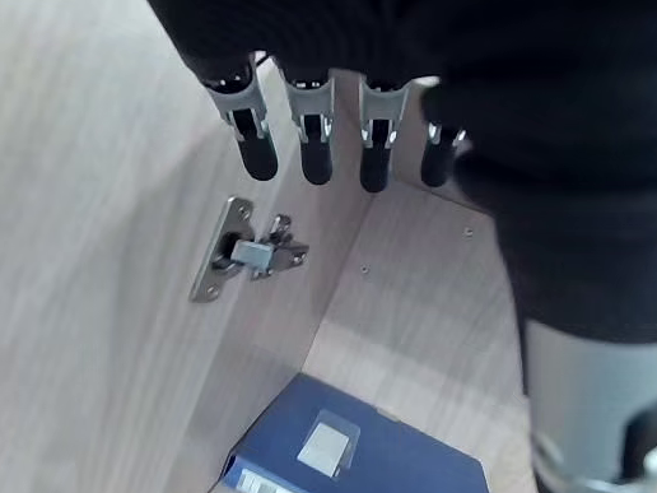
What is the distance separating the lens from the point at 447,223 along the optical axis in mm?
454

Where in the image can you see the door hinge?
[246, 251]

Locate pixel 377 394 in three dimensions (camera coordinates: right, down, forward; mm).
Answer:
(59, 178, 472)

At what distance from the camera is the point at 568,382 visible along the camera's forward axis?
0.152 feet

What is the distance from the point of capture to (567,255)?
0.040 metres

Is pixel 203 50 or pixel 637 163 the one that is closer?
pixel 637 163

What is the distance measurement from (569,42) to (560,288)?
0.023 meters

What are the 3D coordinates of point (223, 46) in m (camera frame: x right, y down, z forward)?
(-0.014, -0.026, 0.053)

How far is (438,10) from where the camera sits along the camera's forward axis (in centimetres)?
3.6

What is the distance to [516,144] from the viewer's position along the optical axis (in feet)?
0.127

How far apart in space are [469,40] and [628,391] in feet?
0.133

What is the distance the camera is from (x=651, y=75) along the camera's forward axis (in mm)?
31

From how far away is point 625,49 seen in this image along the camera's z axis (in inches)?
1.23

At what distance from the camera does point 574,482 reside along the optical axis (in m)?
0.051

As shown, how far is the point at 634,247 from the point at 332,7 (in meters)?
0.039
